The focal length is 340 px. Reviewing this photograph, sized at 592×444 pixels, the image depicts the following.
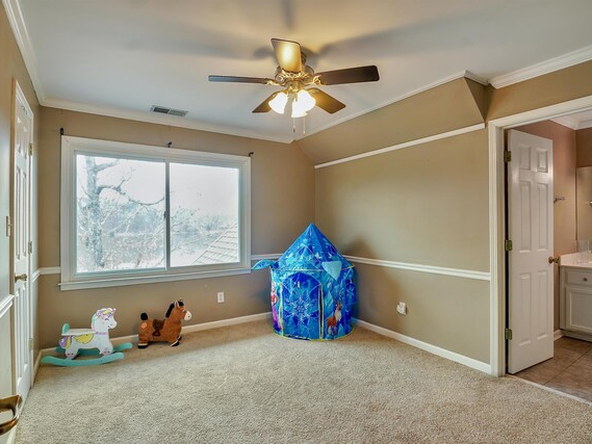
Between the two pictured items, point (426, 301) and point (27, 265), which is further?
point (426, 301)

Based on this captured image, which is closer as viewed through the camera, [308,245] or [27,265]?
[27,265]

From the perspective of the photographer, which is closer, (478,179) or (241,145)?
(478,179)

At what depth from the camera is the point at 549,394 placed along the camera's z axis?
2479 millimetres

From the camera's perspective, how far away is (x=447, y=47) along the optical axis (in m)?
2.22

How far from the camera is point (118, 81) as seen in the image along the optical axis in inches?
112

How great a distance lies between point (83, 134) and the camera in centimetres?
345

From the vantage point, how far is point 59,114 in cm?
335

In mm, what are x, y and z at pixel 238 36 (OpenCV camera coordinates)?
(-358, -1162, 2128)

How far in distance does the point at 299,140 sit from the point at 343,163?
2.42 feet

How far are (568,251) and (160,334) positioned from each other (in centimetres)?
465

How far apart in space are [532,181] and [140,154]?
12.9 feet

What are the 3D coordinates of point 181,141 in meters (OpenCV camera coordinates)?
(-1.33, -0.93, 3.96)

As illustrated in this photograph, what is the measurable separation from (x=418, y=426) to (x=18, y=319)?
2.71 meters

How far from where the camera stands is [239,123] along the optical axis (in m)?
3.98

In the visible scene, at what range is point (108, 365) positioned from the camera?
3.10 meters

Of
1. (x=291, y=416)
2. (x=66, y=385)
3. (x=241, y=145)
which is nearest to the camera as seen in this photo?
(x=291, y=416)

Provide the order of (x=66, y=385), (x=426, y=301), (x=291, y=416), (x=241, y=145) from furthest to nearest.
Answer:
(x=241, y=145)
(x=426, y=301)
(x=66, y=385)
(x=291, y=416)

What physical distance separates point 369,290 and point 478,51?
269cm

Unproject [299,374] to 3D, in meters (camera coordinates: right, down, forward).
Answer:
(0.03, 1.29, 2.85)

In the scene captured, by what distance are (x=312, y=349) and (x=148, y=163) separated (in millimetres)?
2694

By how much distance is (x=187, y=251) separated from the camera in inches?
159

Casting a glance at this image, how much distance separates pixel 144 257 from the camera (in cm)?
378
